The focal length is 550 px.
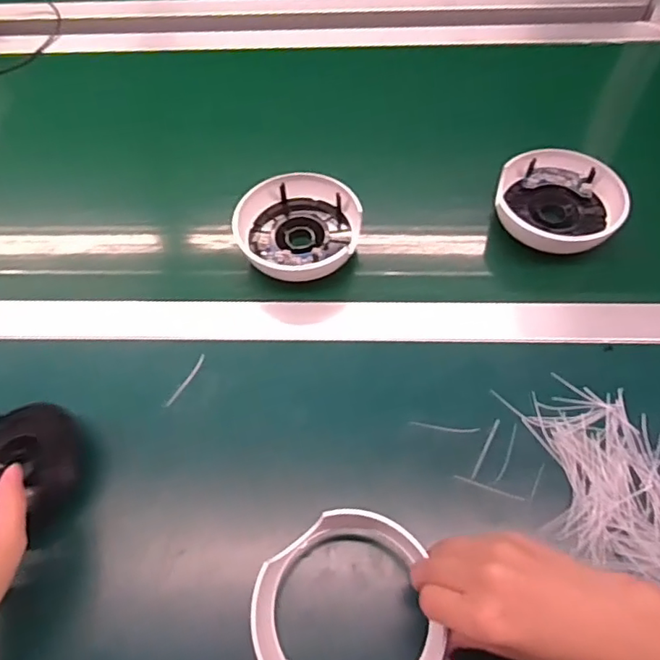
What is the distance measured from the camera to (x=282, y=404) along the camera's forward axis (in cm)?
45.5

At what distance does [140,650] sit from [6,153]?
2.839 feet

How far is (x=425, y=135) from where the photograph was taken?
3.160ft

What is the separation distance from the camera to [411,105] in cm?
94.4

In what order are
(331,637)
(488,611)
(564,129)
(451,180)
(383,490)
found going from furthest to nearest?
1. (451,180)
2. (564,129)
3. (383,490)
4. (331,637)
5. (488,611)

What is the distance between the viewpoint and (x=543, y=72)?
0.842 m

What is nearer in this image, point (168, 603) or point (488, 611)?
point (488, 611)

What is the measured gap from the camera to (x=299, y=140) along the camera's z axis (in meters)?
1.033

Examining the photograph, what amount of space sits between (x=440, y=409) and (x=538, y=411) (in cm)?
7.7

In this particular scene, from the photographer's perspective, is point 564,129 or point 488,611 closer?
point 488,611

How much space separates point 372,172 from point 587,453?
0.734m

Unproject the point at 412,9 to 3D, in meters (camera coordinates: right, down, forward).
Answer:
(0.125, -0.482, 0.834)

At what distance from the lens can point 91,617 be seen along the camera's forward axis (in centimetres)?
38.5

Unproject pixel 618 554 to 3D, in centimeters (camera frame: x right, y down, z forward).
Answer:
(20.0, 15.6, 38.5)

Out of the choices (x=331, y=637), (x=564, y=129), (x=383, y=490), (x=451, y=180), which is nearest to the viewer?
(x=331, y=637)

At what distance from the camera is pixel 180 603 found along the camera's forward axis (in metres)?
0.395

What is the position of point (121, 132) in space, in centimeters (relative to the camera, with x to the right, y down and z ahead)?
(-37.7, -35.8, 100.3)

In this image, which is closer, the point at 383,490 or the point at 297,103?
the point at 383,490

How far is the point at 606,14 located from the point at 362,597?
801 millimetres

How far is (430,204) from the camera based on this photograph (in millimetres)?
1015

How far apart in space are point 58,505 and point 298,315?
261 mm

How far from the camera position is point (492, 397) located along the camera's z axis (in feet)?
1.474

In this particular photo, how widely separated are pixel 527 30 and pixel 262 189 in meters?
0.517
